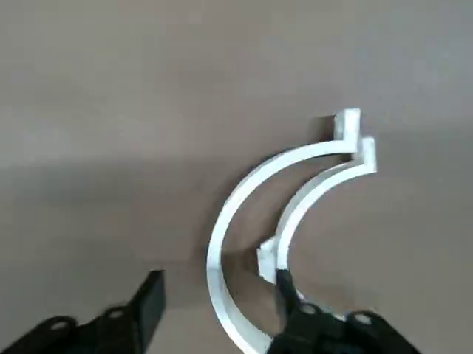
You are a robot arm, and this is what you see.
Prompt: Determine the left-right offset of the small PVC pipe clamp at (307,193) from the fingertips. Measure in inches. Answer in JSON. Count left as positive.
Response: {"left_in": -2.0}

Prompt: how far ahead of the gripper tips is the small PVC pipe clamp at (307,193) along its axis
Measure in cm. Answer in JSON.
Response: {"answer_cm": 1.8}

